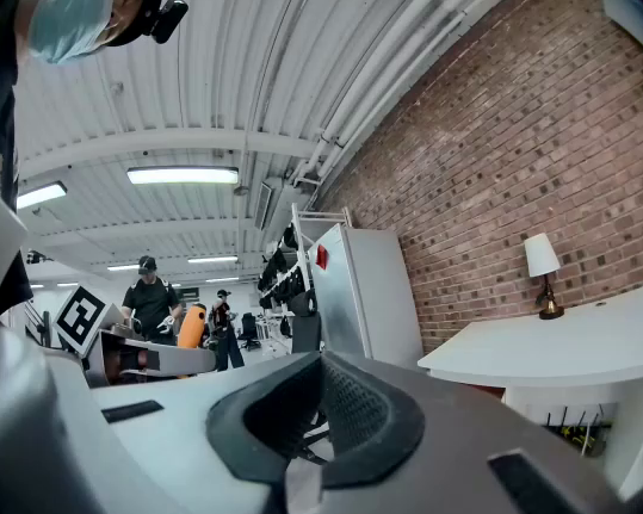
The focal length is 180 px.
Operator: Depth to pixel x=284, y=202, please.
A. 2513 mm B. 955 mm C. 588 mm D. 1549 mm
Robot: A. 2513 mm
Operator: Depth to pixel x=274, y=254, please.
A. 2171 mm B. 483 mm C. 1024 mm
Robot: A. 2171 mm
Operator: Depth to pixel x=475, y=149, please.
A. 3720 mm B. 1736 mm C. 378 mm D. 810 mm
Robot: D. 810 mm
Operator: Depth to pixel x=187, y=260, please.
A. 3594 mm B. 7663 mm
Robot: A. 3594 mm
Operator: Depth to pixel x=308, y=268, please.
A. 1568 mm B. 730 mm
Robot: A. 1568 mm
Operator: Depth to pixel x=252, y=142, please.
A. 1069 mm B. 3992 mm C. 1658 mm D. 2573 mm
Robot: C. 1658 mm
